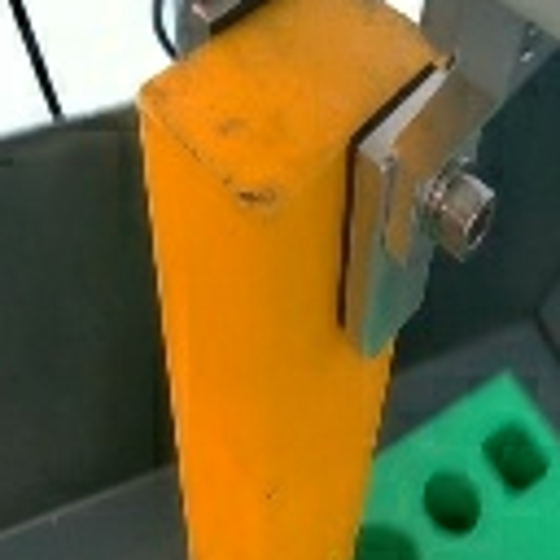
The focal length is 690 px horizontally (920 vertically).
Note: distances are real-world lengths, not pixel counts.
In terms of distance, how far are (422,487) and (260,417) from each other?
0.193 metres

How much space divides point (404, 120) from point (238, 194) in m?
0.030

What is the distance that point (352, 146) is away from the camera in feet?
0.398

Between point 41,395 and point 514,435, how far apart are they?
0.235 metres

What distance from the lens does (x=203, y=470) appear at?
0.171 metres

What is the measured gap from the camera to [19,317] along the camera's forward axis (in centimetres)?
31.2

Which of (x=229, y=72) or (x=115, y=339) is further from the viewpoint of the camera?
(x=115, y=339)

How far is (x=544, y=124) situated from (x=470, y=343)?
10.6cm

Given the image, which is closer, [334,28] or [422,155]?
[422,155]

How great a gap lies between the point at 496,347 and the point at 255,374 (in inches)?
12.72

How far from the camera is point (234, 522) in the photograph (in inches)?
6.77

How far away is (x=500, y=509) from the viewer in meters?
0.309

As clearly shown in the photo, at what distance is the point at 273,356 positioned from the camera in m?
0.133

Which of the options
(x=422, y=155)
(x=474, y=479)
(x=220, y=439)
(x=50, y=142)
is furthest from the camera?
(x=474, y=479)

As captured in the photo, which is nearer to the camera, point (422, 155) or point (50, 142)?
point (422, 155)

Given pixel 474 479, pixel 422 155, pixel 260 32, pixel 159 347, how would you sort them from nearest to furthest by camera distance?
pixel 422 155 → pixel 260 32 → pixel 474 479 → pixel 159 347

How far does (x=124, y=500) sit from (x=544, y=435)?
21.8cm

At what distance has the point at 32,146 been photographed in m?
0.290

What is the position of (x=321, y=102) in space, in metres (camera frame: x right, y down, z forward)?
(0.007, -0.023, 0.125)

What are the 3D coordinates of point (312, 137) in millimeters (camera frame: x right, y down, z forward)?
(6, -18, 120)

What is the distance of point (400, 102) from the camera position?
125mm

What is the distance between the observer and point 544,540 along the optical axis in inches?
11.85

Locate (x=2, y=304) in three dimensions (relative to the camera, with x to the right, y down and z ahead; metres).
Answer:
(-0.125, 0.008, 0.307)
